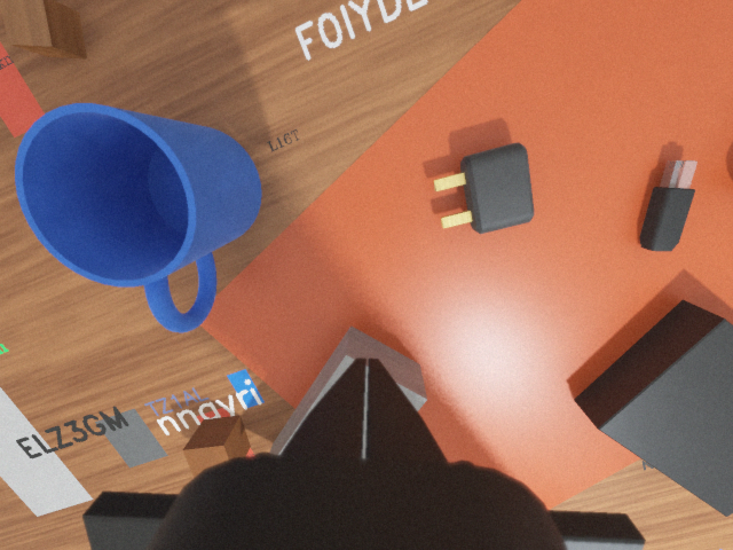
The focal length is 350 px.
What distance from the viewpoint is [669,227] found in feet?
0.65

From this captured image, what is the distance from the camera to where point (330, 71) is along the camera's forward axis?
0.633 feet

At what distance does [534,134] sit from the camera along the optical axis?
0.20m

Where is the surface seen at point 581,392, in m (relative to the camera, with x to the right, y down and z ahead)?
(0.156, 0.085, 0.251)

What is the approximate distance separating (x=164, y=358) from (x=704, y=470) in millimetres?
381

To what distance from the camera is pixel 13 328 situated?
0.820 feet

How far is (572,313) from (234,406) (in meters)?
0.25

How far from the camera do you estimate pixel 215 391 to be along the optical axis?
261 mm

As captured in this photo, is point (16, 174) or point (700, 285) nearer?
point (16, 174)

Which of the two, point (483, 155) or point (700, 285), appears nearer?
point (483, 155)

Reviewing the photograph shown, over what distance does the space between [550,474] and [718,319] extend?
0.16 meters

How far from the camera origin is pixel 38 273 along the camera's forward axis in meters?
0.24

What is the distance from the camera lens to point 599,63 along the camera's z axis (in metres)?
0.19

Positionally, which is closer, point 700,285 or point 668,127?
point 668,127

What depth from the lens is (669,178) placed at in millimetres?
196

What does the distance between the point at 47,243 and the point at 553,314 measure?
0.904 feet

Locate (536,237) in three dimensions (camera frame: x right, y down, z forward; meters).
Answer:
(0.107, -0.023, 0.217)
